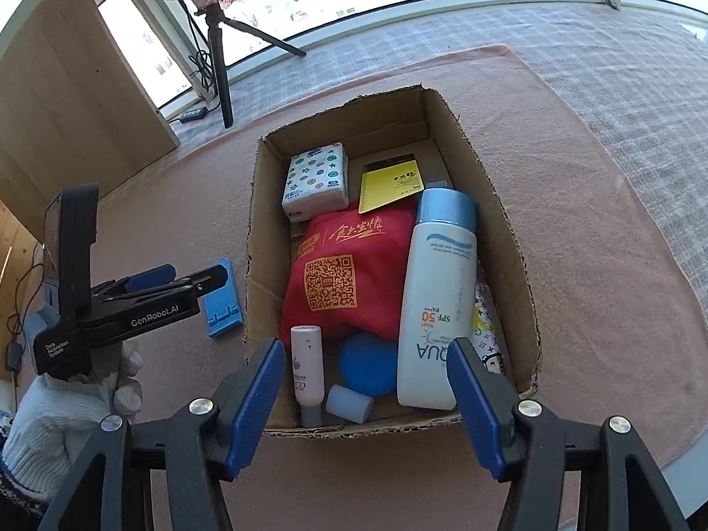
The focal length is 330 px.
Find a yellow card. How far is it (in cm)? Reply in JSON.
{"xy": [389, 190], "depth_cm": 24.1}
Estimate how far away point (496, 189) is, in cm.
26.5
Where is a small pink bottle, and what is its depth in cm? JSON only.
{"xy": [305, 361], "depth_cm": 19.9}
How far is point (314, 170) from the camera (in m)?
0.271
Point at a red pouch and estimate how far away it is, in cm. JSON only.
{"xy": [347, 273], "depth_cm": 20.8}
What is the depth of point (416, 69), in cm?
37.6
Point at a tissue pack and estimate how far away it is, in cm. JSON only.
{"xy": [317, 180], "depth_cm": 26.1}
